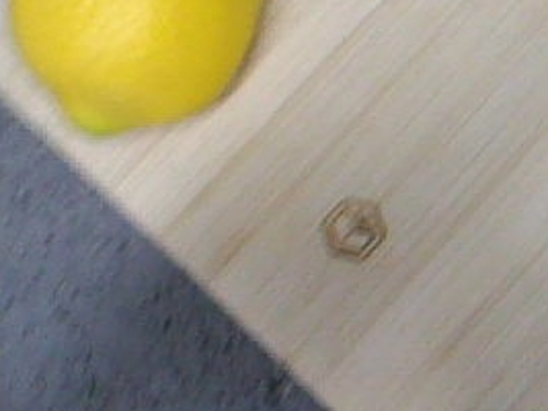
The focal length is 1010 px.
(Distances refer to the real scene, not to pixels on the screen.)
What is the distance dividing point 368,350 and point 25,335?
0.10 meters

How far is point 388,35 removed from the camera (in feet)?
0.93

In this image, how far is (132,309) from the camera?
30.0 cm

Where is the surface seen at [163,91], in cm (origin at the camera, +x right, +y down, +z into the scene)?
(-2.7, -2.8, 24.9)

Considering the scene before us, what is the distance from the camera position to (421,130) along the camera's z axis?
27.6cm

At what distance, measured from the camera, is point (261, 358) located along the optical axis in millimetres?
291

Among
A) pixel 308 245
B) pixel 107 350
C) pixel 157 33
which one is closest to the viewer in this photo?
pixel 157 33

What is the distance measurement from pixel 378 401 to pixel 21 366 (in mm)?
106

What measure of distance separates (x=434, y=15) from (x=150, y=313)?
0.12 m

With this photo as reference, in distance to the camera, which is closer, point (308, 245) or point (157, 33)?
point (157, 33)

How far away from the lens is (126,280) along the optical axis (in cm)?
30.2

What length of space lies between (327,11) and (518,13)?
0.05 meters

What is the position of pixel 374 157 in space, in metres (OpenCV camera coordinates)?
(0.028, -0.013, 0.276)

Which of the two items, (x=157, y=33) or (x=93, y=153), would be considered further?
(x=93, y=153)

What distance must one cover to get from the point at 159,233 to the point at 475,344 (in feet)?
0.29

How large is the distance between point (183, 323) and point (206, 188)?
4.1cm

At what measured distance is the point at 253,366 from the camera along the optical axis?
290 millimetres

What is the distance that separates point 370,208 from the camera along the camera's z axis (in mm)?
274

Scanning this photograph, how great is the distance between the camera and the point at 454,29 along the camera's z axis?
280 mm

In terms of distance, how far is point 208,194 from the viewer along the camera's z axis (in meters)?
0.28

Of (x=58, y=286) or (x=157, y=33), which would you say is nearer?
(x=157, y=33)

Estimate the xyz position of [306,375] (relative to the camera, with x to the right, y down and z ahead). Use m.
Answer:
(0.009, 0.043, 0.269)

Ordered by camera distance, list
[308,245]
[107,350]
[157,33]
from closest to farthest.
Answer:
[157,33] → [308,245] → [107,350]
